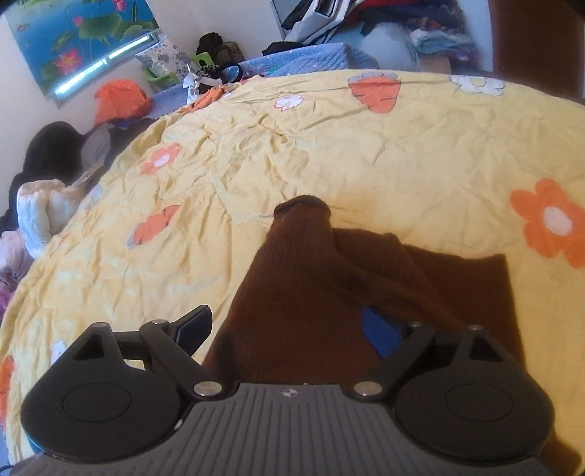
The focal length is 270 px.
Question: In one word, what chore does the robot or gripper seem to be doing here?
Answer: Folding

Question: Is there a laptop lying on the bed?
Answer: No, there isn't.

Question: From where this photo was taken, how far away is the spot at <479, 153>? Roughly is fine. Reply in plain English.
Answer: I'd say 221 millimetres.

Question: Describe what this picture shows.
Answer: Black gripper fingers are held over a dark brown piece of clothing on a bed with a pale yellow flowered cover, with bags and piles of fabric around the edges of the room.

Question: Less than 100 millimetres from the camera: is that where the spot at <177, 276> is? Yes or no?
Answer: No

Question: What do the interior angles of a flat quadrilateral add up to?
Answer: They add up to 360 degrees.

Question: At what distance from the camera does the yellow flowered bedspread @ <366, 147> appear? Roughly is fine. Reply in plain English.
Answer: Its depth is about 279 millimetres.

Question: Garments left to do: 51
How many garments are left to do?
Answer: There are 51 garments left to do.

